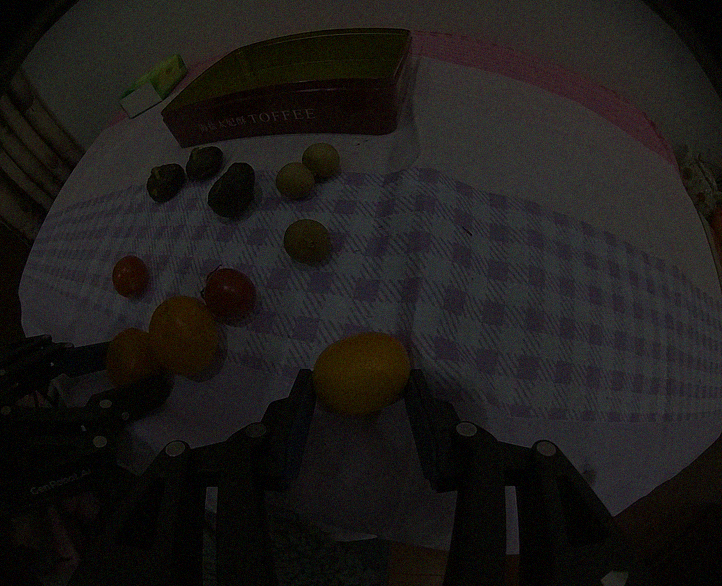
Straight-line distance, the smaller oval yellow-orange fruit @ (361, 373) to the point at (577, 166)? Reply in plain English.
The distance of the smaller oval yellow-orange fruit @ (361, 373) from the point at (577, 166) is about 25.2 cm.
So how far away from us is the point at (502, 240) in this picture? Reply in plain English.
From the viewpoint of this photo, the point at (502, 240) is 14.7 cm away.
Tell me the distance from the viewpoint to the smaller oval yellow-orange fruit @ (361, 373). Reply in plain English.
The camera depth at the smaller oval yellow-orange fruit @ (361, 373) is 9.9 cm.
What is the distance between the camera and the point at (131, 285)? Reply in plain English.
Measured from the camera, the point at (131, 285) is 14.6 cm away.
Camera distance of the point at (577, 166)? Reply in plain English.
From where the picture was taken, the point at (577, 166) is about 16.5 cm away.
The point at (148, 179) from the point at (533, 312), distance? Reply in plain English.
The vector from the point at (148, 179) to the point at (533, 312) has a length of 31.0 cm.
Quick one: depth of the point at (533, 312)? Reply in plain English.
The camera's distance to the point at (533, 312) comes out to 13.2 cm.
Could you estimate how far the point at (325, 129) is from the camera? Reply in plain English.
The distance from the camera to the point at (325, 129) is 18.8 cm.
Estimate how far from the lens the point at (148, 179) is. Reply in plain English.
Relative to the camera, the point at (148, 179) sits at a depth of 17.6 cm.
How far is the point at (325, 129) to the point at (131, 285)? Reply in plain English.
The actual distance between the point at (325, 129) and the point at (131, 285) is close to 18.7 cm.
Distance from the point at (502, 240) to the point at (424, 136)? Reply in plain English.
Measured in 3D, the distance from the point at (424, 136) to the point at (502, 240) is 9.7 cm.
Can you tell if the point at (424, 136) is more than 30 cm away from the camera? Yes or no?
no
